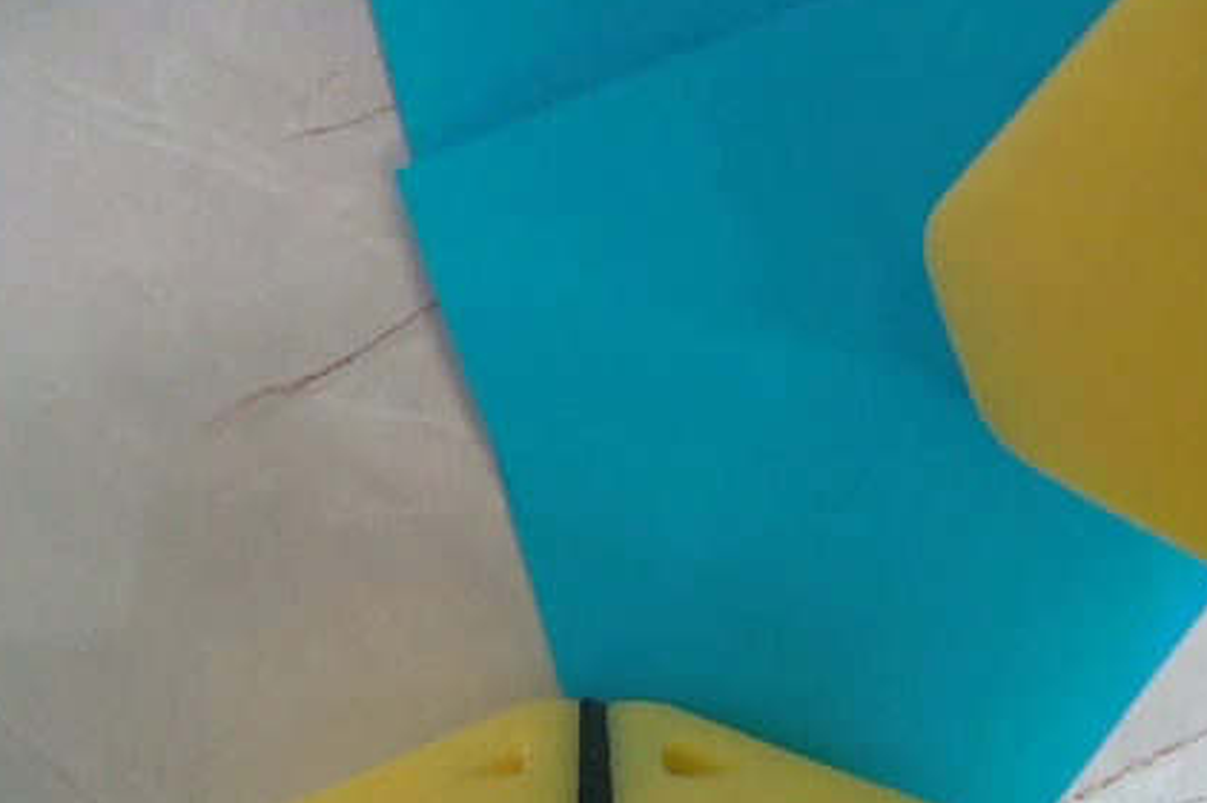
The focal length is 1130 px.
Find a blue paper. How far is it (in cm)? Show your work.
Location: (784, 537)
Edge pixels: (809, 8), (1062, 791)
Size in pixels = √((1062 - 809)² + (791 - 8)²) = 823 px
Actual size ≈ 7.7 cm
Depth = focal length × actual size / size in pixels = 1130 × 7.7 / 823 = 10.6 cm
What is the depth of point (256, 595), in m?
0.089
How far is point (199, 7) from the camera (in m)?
0.088
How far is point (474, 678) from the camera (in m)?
0.093
